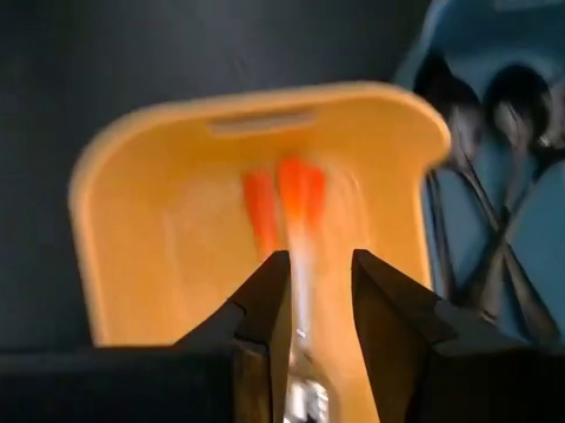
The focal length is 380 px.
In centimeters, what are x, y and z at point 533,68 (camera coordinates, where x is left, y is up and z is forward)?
(-15.4, 8.8, 23.4)

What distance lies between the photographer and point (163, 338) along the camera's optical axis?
0.618ft

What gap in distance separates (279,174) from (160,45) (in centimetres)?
10.0

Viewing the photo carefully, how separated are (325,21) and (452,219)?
14.3cm

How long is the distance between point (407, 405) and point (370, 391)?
0.551 ft

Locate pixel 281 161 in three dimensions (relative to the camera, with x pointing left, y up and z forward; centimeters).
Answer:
(0.0, 2.8, 21.4)

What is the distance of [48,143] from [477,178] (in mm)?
249

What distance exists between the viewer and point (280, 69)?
0.740 ft

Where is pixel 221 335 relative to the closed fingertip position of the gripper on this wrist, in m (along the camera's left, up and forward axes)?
(0.020, -0.002, -0.047)

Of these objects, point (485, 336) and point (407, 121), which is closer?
point (485, 336)

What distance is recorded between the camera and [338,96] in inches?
5.87

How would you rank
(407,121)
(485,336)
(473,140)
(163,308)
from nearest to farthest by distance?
(485,336) → (407,121) → (163,308) → (473,140)

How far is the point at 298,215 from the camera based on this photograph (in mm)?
218

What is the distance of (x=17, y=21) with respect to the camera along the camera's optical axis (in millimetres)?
207

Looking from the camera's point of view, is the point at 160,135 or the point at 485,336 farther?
the point at 160,135

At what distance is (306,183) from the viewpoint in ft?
0.714

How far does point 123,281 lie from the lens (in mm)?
154

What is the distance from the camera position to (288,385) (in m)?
0.209

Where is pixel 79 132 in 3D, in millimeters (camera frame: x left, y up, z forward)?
(113, 44, 211)

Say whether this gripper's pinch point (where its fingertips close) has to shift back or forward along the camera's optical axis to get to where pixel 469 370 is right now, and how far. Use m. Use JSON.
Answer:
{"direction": "back", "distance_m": 0.059}

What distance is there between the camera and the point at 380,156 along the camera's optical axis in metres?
0.195

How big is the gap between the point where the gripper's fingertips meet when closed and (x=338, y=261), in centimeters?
11.5

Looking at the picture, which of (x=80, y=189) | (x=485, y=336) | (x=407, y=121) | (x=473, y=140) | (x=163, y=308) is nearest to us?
(x=485, y=336)

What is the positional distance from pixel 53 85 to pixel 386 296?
0.216 meters

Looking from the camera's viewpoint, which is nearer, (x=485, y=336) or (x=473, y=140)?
(x=485, y=336)

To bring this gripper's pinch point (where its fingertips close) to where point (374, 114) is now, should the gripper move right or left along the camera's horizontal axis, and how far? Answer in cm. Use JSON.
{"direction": "right", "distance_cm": 2.9}

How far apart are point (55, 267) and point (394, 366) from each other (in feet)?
0.656
